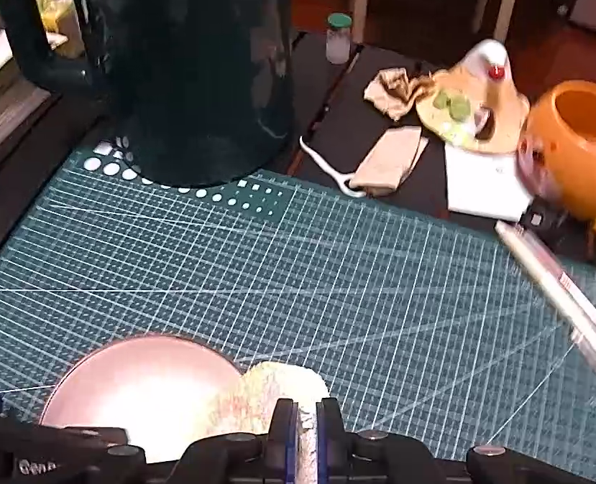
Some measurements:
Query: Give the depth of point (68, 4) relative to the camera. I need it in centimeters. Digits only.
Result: 46
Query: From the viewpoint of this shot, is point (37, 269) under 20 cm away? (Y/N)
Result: N
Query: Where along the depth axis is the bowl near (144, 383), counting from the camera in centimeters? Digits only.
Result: 25
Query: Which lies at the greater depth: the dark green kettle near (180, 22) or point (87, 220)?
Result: point (87, 220)
